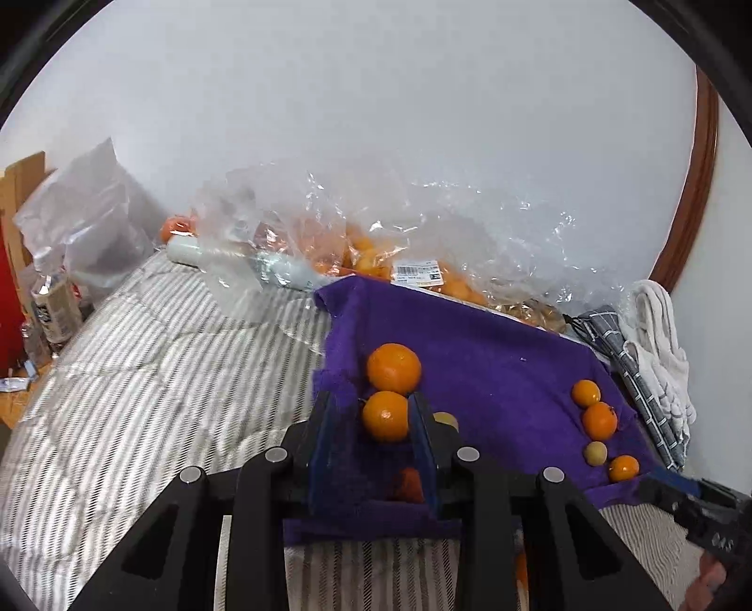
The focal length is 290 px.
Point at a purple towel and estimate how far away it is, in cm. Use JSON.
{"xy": [505, 376], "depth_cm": 26.4}
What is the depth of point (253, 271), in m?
0.258
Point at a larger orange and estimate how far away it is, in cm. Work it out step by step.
Location: (393, 368)
Endpoints: (366, 363), (420, 372)
Size in pixels = sqrt((420 - 366)^2 + (372 - 363)^2) = 55 px
Real size: about 3.9 cm
Distance = focal length * real size / size in pixels = 290 * 3.9 / 55 = 20.6 cm
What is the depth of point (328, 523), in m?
0.101
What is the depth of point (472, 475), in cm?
6.8
